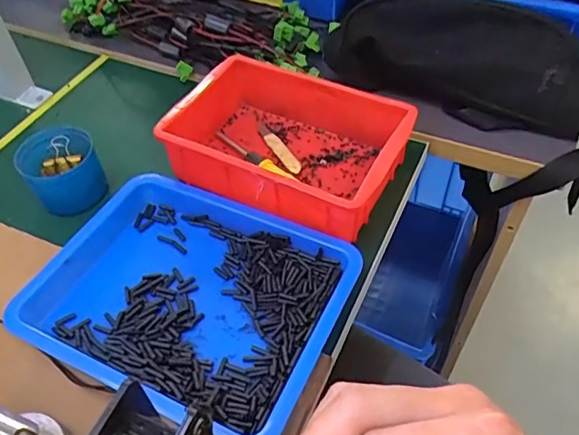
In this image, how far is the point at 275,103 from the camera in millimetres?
540

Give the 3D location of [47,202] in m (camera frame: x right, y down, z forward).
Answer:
(-0.213, -0.013, 0.465)

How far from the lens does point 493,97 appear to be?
504 mm

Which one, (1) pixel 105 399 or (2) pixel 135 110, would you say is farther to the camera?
(2) pixel 135 110

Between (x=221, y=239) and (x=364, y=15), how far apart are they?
0.833ft

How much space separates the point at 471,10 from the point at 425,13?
4.6cm

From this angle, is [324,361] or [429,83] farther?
[429,83]

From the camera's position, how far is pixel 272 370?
0.358m

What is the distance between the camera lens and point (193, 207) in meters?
0.460

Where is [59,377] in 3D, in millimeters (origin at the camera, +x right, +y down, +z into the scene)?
(-160, 112, 368)

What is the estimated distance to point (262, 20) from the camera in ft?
1.998

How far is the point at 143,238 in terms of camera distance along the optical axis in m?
0.450

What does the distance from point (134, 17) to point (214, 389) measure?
1.601 ft

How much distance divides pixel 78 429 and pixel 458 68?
17.11 inches

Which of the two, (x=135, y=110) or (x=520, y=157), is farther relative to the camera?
(x=135, y=110)

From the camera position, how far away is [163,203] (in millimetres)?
470

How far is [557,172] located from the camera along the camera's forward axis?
470mm

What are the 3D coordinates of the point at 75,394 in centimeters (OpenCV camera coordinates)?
(-14.5, 12.0, 35.8)

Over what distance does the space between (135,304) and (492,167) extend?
0.351 m

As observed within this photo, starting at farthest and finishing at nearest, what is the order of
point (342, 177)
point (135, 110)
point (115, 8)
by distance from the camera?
point (115, 8) → point (135, 110) → point (342, 177)

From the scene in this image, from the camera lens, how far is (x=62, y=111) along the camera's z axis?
57.4cm

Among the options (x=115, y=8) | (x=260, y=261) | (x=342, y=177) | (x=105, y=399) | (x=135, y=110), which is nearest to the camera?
(x=105, y=399)

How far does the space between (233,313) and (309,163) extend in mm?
173
